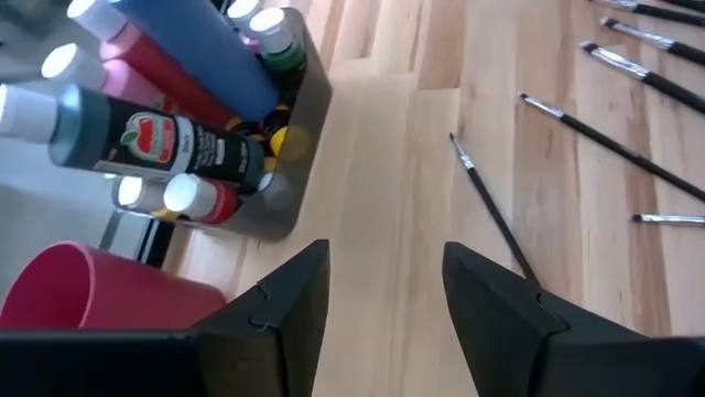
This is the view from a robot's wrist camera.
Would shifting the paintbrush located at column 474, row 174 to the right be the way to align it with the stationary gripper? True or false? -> False
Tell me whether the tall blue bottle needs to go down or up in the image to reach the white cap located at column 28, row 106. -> Down
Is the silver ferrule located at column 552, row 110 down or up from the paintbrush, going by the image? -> Up
